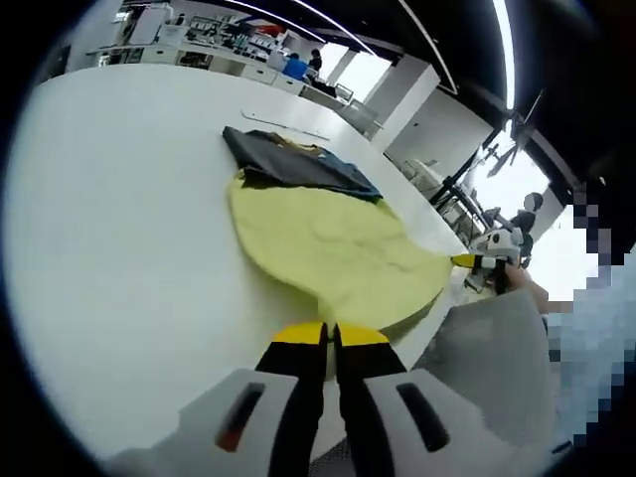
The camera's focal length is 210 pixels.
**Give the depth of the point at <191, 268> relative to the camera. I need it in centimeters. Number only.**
15

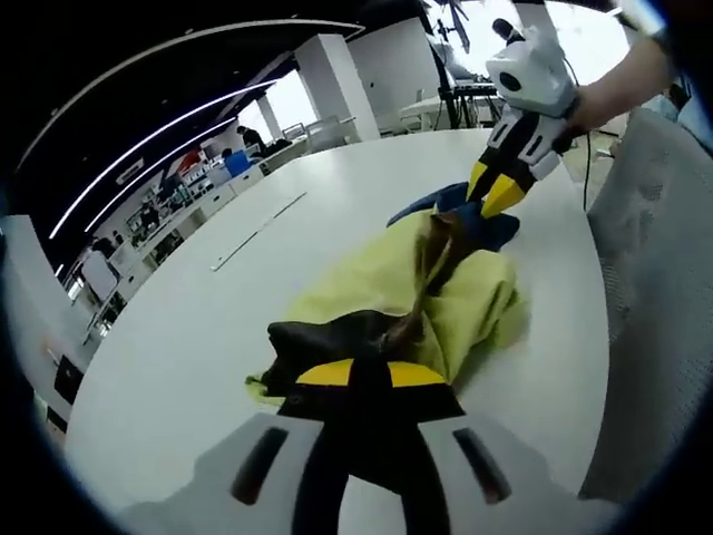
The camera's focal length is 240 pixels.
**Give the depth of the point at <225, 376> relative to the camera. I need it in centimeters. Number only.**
19

